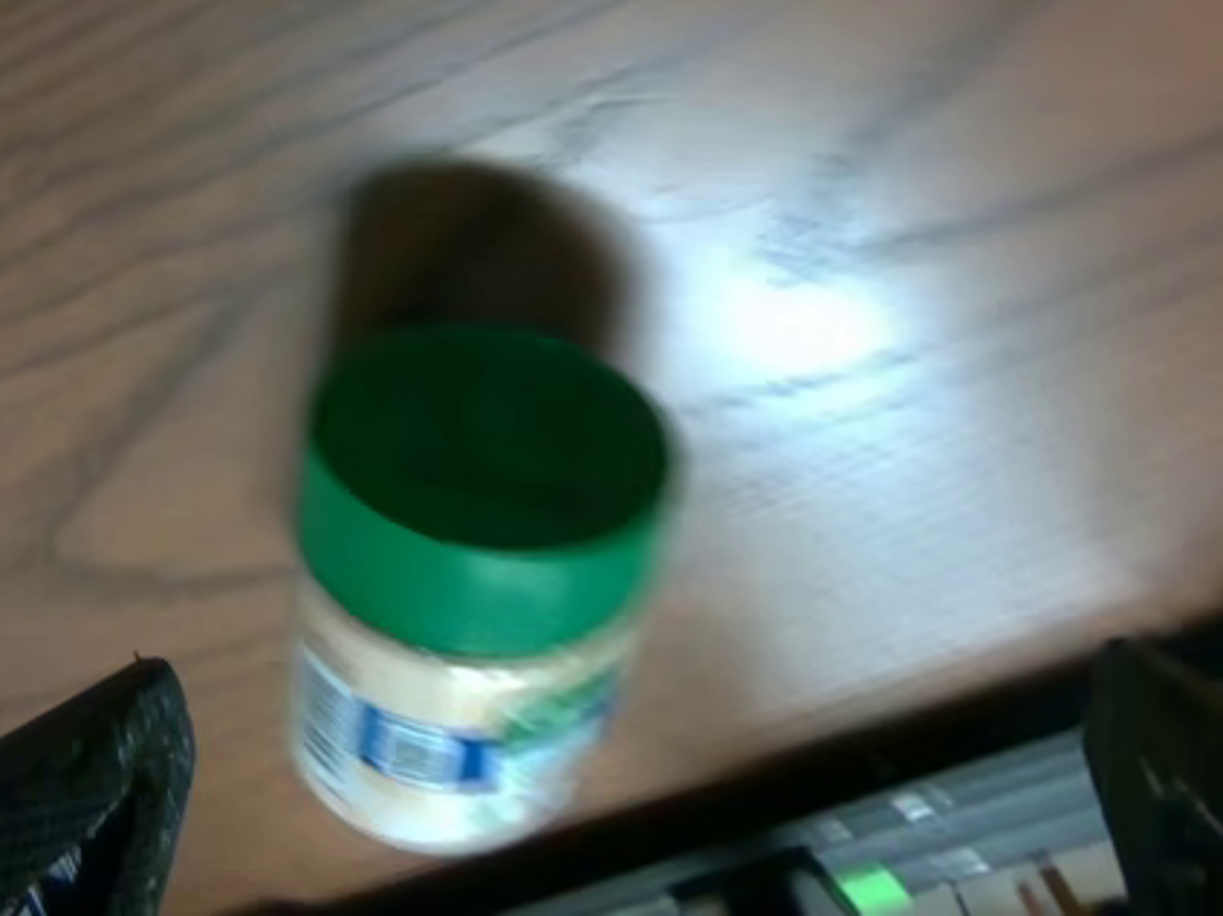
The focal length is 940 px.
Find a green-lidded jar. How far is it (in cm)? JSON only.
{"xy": [490, 452], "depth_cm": 15.0}
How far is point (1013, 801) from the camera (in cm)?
27.0
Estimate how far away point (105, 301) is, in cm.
18.4
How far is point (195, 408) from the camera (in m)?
0.200
